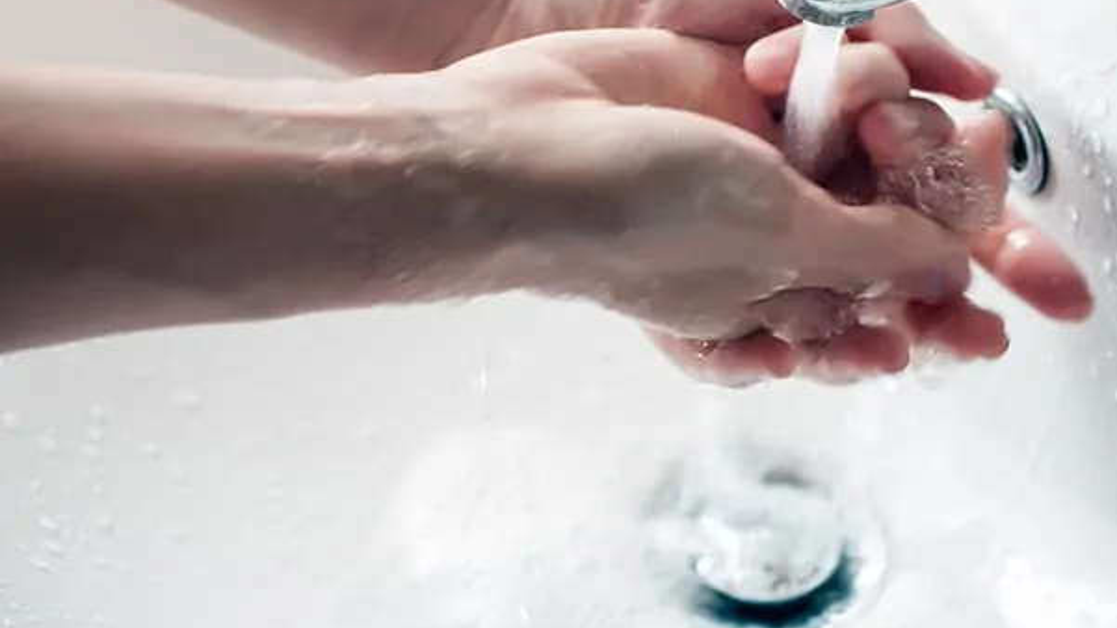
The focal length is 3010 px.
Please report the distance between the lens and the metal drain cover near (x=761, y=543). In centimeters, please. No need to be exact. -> 81 cm.
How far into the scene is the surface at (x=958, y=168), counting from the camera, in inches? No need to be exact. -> 29 in.
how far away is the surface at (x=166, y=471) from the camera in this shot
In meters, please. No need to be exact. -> 0.77 m.
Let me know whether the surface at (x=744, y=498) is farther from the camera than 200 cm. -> No.
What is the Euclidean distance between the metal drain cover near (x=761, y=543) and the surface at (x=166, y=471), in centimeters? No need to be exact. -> 16 cm.
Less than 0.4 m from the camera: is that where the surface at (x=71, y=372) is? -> No.
